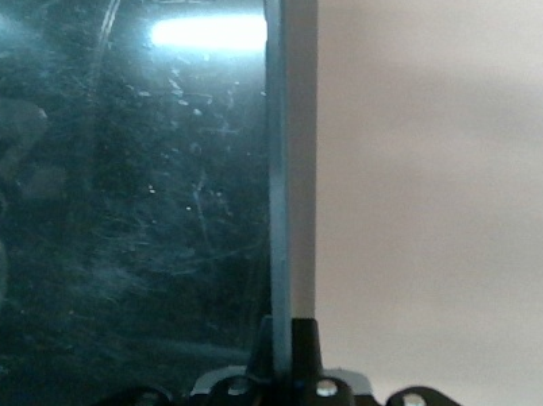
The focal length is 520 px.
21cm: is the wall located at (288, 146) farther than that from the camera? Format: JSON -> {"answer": false}
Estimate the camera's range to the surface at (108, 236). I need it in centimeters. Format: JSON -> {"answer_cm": 23.6}
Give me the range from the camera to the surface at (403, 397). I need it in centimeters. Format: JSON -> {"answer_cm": 11.2}
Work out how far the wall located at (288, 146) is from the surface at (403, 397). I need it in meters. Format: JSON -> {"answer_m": 0.060}
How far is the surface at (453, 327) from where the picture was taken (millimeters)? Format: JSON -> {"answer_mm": 350}
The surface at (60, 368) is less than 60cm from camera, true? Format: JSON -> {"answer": true}
